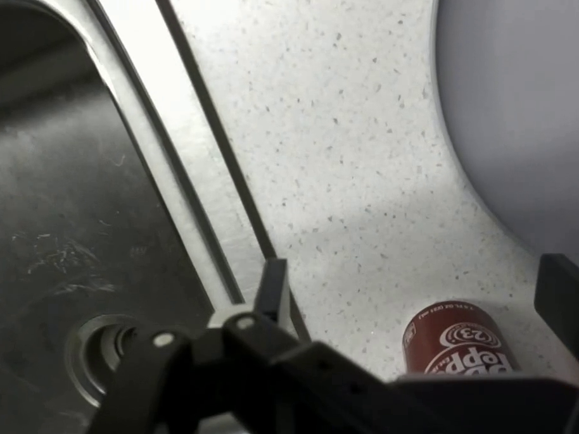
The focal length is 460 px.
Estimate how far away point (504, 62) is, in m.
0.227
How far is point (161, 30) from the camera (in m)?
0.238
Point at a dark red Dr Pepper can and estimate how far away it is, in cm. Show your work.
Position in the image: (455, 343)
Edge pixels: (403, 337), (502, 337)
Apparent span = 502 - 403 = 99 px
Physical span ≈ 5.2 cm
Depth = focal length * physical span / apparent span = 460 * 5.2 / 99 = 24.2 cm
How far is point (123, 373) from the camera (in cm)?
9.4
